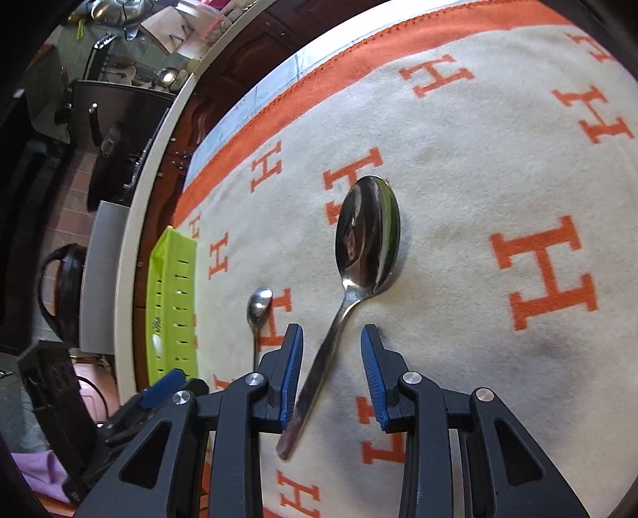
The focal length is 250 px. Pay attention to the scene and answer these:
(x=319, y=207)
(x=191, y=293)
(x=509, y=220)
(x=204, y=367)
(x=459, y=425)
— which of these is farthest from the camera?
(x=191, y=293)

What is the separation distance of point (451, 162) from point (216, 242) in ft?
0.812

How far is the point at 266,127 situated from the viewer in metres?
0.238

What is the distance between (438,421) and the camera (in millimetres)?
58

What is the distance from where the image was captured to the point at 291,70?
0.825 feet

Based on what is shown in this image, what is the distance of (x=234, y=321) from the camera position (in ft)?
0.689

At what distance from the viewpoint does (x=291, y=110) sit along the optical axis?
0.214m

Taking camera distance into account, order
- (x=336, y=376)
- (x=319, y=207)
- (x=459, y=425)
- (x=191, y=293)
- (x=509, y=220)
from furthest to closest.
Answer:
(x=191, y=293) → (x=319, y=207) → (x=336, y=376) → (x=509, y=220) → (x=459, y=425)

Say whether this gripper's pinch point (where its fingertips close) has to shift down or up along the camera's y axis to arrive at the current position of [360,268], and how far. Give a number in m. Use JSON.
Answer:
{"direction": "up", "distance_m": 0.039}

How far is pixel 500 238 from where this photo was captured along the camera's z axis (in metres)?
0.092

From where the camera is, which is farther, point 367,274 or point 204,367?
point 204,367

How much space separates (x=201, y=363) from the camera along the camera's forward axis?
0.248m

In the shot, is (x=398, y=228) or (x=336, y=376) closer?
(x=398, y=228)

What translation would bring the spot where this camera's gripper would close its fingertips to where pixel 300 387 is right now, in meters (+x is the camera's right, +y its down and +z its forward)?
(-0.021, 0.040, 0.023)

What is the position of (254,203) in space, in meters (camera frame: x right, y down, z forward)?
(-0.072, -0.068, 0.218)

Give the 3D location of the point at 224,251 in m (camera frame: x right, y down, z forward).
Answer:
(-0.112, -0.024, 0.242)

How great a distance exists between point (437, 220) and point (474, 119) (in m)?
0.070

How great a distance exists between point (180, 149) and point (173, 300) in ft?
1.750

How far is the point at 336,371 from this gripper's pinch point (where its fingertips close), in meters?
0.022

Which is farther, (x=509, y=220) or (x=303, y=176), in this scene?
(x=303, y=176)

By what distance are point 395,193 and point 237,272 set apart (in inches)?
6.25

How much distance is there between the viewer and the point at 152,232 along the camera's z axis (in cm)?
45.2

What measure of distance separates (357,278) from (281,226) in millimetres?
91

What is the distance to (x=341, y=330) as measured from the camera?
0.138 metres

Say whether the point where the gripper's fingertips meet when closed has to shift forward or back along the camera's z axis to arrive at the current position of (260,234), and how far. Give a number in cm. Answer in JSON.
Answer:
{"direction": "forward", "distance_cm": 7.3}

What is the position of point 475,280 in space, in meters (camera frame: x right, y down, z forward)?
(0.066, 0.003, 0.098)

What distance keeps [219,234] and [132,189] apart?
1.725 feet
